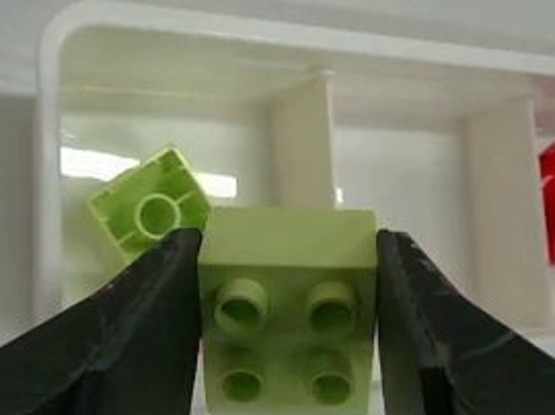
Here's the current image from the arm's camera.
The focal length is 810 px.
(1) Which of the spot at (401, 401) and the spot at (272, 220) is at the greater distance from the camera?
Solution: The spot at (272, 220), by depth.
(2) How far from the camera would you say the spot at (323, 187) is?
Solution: Its depth is about 24.7 cm.
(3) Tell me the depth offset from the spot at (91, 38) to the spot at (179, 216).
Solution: My estimate is 3.4 cm.
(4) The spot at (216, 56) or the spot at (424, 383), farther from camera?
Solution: The farther one is the spot at (216, 56).
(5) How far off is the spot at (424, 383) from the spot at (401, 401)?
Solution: That's roughly 2.6 cm.
